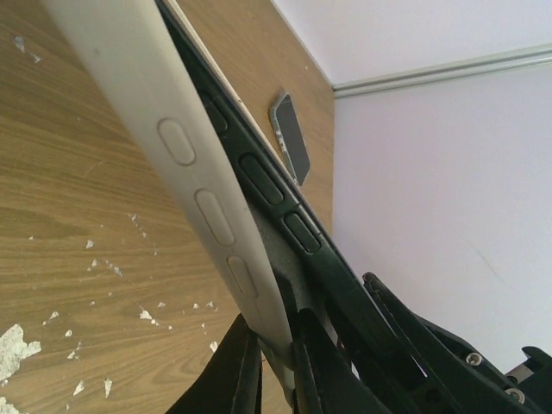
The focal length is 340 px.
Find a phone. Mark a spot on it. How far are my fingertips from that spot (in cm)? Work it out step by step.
Where the fingertips would meet: at (277, 331), depth ≈ 9.5 cm
Phone: at (285, 121), depth ≈ 52.9 cm
Forward = object depth − fingertip depth = 52.9 − 9.5 = 43.4 cm
Right of the fingertips ≈ 1.5 cm
Down from the fingertips ≈ -17.4 cm
Distance = √(forward² + right² + down²) = √(43.4² + 1.5² + (-17.4)²) = 46.8 cm
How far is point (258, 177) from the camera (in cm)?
6.6
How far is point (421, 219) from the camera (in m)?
0.735
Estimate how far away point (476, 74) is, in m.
0.719
